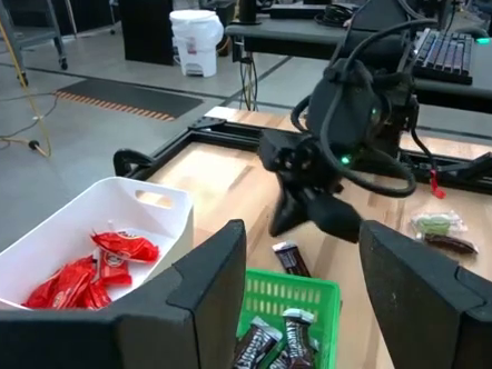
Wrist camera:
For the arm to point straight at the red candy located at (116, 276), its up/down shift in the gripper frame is 8 inches down.
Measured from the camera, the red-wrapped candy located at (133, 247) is 17 inches away.
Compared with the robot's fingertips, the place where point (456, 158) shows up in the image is higher.
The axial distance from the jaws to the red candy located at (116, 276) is 10 inches.
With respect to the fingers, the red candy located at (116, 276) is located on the left.
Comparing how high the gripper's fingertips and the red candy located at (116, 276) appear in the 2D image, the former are higher.
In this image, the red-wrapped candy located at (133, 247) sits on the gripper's left.
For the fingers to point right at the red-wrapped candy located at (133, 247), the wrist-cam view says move down.
